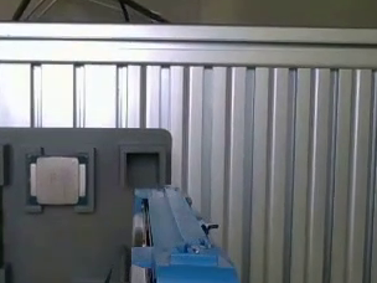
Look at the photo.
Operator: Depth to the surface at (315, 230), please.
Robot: 47.9cm from the camera.
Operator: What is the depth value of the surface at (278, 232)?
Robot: The surface at (278, 232) sits about 47.4cm away.
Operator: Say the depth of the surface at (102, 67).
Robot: 44.3cm.
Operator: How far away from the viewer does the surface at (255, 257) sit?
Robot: Close to 47.1cm.
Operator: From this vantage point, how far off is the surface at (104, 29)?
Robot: The depth is 44.0cm.
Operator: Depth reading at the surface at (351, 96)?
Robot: Depth: 48.2cm.
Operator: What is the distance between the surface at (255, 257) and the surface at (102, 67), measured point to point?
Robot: I'd say 23.0cm.
